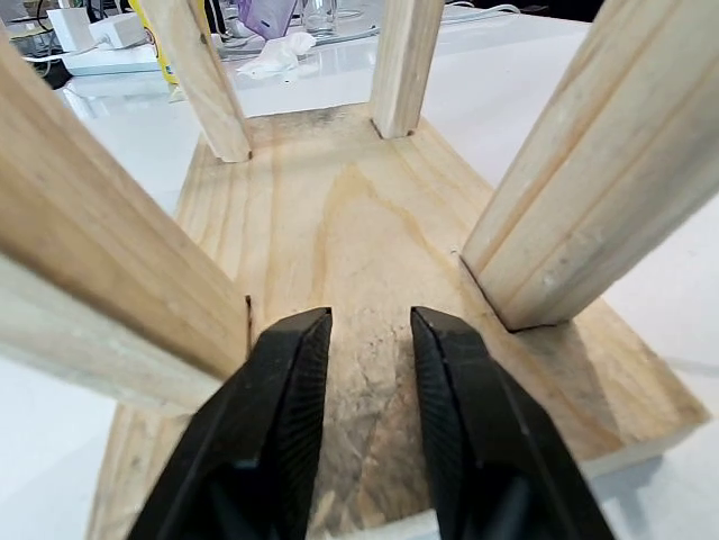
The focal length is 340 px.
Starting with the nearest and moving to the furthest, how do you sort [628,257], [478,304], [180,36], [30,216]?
[30,216] < [628,257] < [478,304] < [180,36]

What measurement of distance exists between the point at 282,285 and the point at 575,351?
0.325 feet

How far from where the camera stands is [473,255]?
0.119 m

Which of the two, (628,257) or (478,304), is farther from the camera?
(478,304)

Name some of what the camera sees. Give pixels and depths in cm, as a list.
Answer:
- seat board (338, 215): 15.6 cm

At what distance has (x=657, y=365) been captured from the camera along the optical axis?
94 mm

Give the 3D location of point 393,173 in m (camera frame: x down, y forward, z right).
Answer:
(-0.065, 0.183, 0.015)

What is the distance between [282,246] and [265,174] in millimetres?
68

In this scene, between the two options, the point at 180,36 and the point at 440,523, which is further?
the point at 180,36

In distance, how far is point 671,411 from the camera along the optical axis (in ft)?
0.283

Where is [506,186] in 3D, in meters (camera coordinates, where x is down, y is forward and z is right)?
(-0.035, 0.109, 0.045)

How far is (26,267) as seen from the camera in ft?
0.187

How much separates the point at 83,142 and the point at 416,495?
0.104m

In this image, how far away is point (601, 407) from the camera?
8.7 cm

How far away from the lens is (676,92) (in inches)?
2.45

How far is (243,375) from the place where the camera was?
6.3 cm

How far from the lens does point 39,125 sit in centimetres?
6.4

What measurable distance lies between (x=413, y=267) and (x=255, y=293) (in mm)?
60
